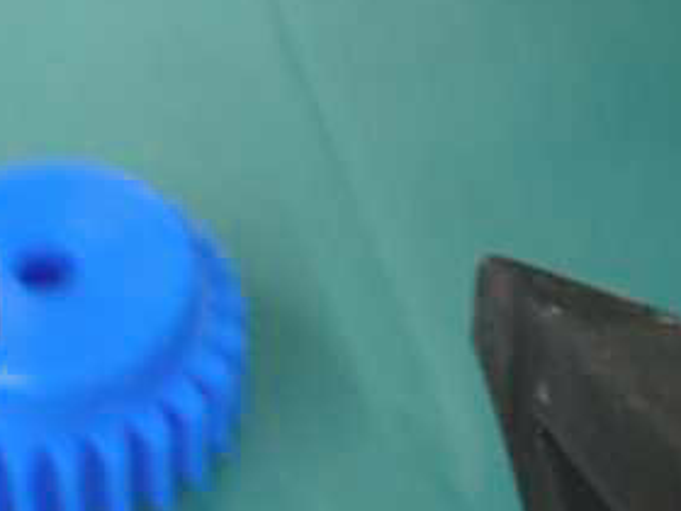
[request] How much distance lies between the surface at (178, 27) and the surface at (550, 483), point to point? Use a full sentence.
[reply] Measured point to point, the surface at (178, 27) and the surface at (550, 483) are 30.8 centimetres apart.
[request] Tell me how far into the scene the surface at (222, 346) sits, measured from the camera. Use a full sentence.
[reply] From the viewpoint of this photo, the surface at (222, 346) is 32.1 centimetres away.
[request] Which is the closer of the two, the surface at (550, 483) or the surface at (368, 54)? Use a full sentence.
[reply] Of the surface at (550, 483) and the surface at (368, 54), the camera is closer to the surface at (550, 483).
